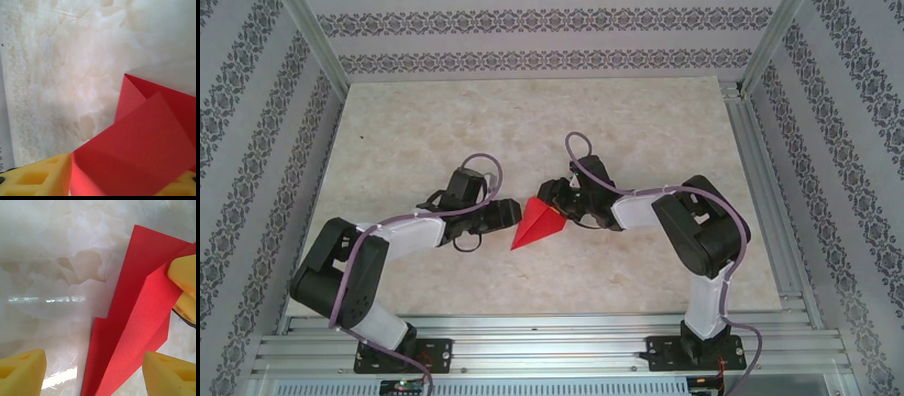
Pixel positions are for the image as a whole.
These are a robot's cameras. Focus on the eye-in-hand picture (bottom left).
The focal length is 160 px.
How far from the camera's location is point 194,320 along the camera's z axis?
147 mm

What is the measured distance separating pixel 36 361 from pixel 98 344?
0.062m

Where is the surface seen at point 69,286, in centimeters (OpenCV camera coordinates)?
(-2.1, -0.9, 12.1)

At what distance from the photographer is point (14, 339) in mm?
99

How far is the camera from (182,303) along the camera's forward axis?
0.146 meters

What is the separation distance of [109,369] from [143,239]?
123 mm

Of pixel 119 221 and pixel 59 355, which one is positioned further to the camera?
pixel 119 221

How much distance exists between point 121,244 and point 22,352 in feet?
0.396

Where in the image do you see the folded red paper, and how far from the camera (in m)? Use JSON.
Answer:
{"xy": [137, 322], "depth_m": 0.124}

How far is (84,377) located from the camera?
12.9cm

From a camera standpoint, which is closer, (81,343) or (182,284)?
(182,284)

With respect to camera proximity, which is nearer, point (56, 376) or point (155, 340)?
point (56, 376)

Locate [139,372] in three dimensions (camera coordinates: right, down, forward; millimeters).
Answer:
(44, 80, 171)

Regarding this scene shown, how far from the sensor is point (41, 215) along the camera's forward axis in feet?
0.352

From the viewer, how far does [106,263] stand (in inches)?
5.54

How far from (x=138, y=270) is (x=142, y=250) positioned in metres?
0.022

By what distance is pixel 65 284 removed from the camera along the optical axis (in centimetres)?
11.9

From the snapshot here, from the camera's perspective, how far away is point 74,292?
12.4 centimetres
